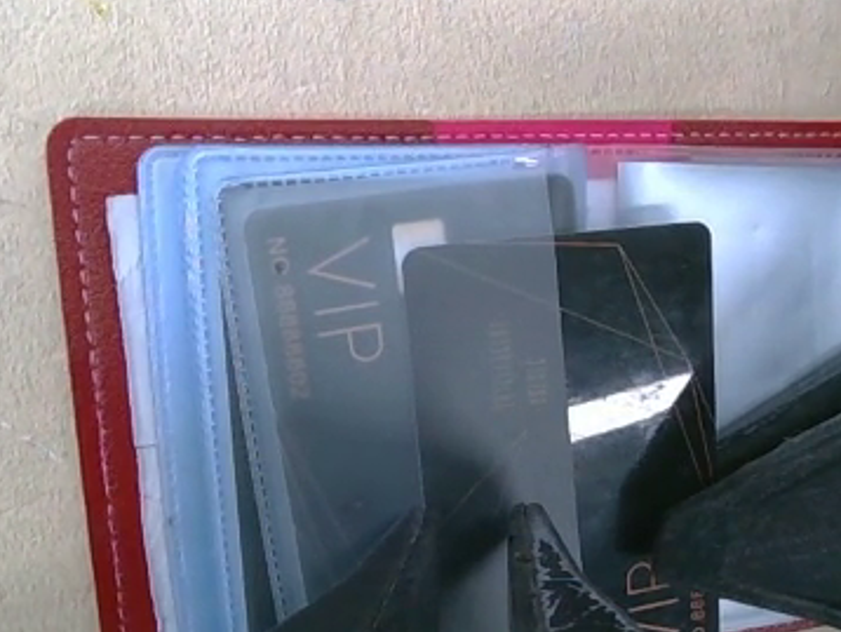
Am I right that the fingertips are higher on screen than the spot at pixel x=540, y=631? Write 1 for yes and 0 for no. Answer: 1.
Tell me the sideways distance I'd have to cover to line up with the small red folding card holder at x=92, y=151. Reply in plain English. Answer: About 54 millimetres to the left, I think.
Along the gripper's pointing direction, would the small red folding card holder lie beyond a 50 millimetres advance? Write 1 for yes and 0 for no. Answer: 0
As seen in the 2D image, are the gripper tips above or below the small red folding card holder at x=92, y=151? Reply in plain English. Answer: In the 2D image, the gripper tips are below the small red folding card holder at x=92, y=151.
